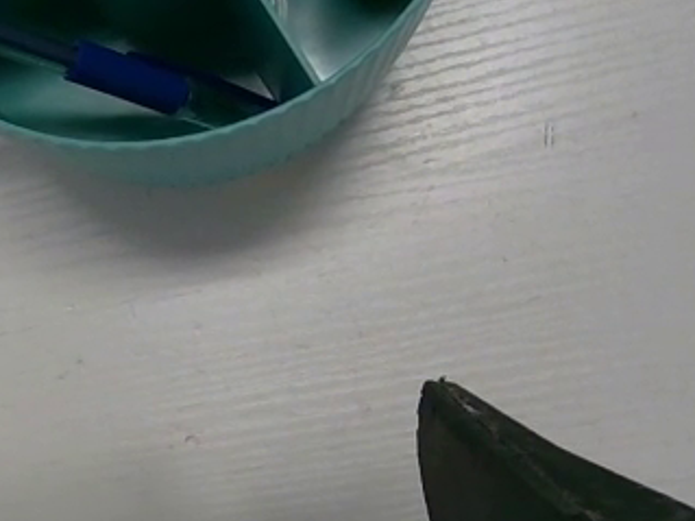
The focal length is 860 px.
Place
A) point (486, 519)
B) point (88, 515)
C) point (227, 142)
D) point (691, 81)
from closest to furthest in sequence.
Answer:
point (486, 519)
point (227, 142)
point (88, 515)
point (691, 81)

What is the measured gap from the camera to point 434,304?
0.876 feet

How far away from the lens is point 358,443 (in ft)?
0.863

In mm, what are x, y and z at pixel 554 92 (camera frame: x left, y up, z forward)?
(-61, 50, 273)

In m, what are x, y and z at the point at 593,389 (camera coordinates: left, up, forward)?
(-0.072, -0.039, 0.269)

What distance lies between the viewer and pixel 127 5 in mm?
205

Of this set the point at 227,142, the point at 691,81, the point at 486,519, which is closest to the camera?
the point at 486,519

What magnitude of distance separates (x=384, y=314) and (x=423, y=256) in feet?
0.070

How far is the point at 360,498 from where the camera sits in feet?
0.861

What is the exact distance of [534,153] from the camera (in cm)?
27.2

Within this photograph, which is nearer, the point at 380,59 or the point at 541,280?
the point at 380,59

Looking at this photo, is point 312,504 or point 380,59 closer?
point 380,59

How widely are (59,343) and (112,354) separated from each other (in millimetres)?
17

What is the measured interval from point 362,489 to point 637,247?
11.0 centimetres

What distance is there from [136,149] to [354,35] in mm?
108

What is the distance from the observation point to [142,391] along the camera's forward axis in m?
0.259

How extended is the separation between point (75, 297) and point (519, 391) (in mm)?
139

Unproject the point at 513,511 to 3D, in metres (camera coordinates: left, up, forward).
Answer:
(-0.020, -0.030, 0.106)

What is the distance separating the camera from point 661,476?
0.269m

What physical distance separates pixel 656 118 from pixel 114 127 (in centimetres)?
16.1

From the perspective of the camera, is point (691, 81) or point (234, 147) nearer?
point (234, 147)

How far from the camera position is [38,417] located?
0.256 metres

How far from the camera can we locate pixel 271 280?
0.264 m
